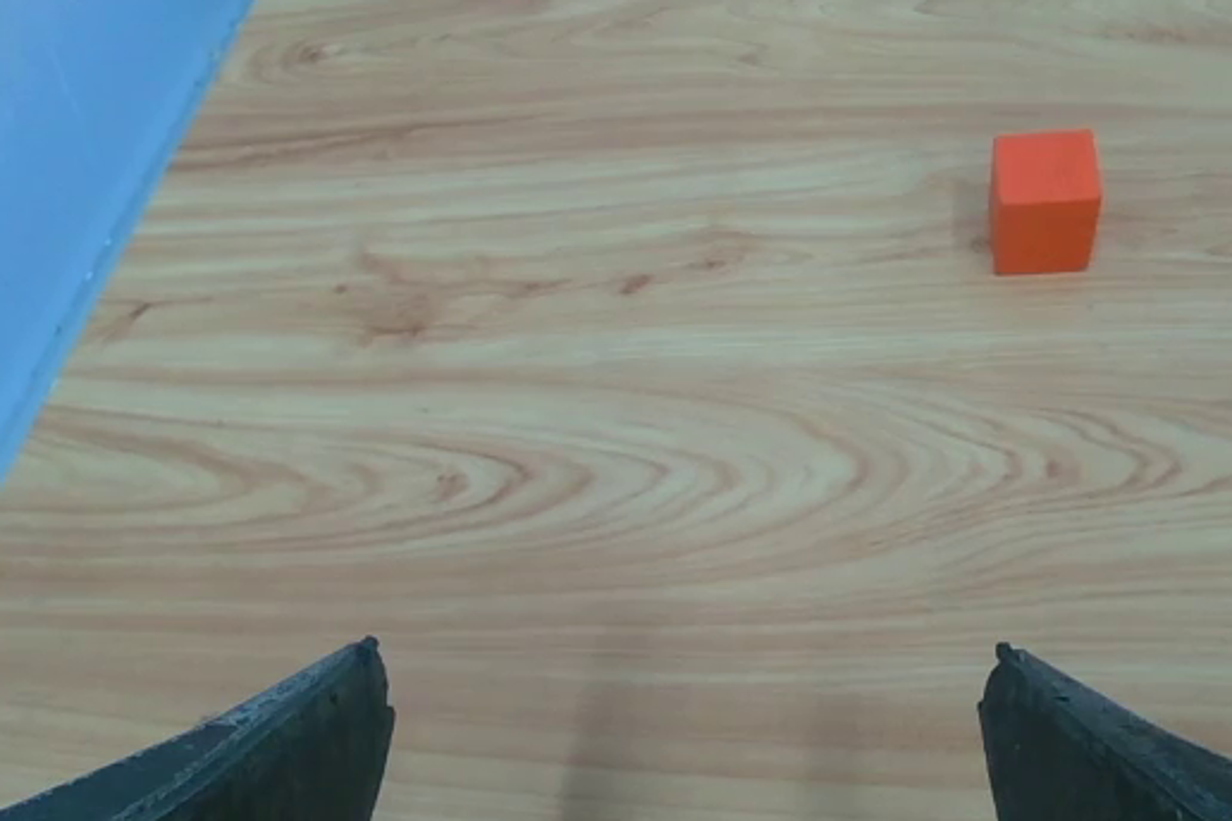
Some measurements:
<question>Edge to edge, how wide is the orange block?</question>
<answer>That'd be about 1.0 inches.</answer>
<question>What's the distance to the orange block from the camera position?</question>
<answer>Estimated at 10.0 inches.</answer>
